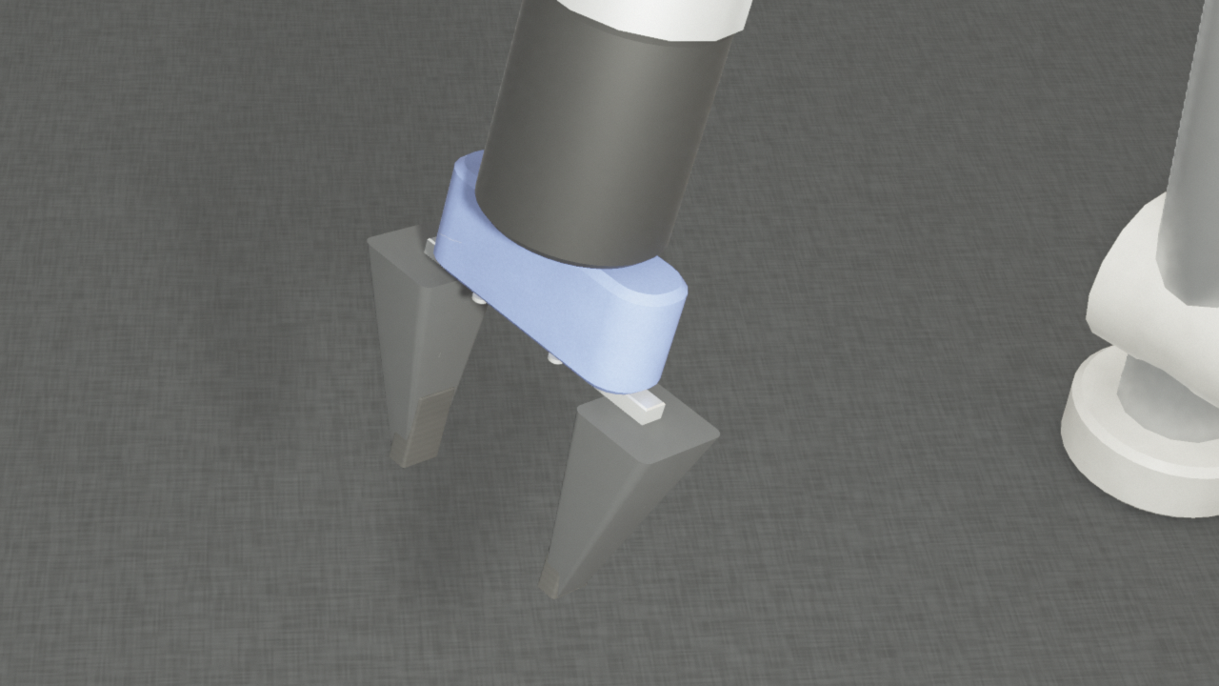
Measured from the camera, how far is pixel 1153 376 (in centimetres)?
110.9

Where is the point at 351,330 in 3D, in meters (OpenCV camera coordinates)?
(-0.139, -0.007, 1.187)

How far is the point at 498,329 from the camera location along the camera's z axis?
1.20 metres

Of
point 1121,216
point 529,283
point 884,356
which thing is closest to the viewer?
point 529,283

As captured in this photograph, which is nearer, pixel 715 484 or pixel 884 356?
pixel 715 484

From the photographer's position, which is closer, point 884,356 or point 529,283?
point 529,283

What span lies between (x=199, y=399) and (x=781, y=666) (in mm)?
334

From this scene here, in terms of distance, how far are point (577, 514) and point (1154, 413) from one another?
21.54 inches

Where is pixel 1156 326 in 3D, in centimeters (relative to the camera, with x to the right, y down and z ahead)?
(26.9, -0.8, 108.1)

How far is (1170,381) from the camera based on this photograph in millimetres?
1102

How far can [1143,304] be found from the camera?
3.555ft

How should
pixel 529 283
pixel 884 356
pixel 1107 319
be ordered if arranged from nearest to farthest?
pixel 529 283, pixel 1107 319, pixel 884 356

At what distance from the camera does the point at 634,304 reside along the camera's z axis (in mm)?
616

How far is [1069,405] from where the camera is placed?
3.785 feet

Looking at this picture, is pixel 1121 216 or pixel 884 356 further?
pixel 1121 216

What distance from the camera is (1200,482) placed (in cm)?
110.8

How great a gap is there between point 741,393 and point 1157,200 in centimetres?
23.8

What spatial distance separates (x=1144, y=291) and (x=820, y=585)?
21.5 centimetres

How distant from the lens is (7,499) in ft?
3.50

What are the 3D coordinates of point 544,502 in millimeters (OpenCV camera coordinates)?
(-33, 79, 1097)

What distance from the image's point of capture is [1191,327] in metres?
1.07

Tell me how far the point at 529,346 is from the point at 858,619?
24.9 centimetres

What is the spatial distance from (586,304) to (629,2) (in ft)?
0.31
